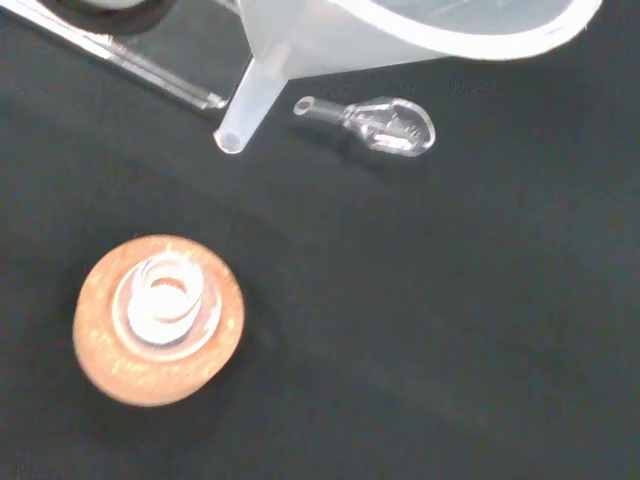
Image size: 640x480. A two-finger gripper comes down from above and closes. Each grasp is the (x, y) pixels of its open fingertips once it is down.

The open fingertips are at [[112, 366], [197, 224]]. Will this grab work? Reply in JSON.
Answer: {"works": false, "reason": "finger_hits_object"}

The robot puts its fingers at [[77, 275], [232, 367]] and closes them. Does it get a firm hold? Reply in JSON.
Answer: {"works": true}

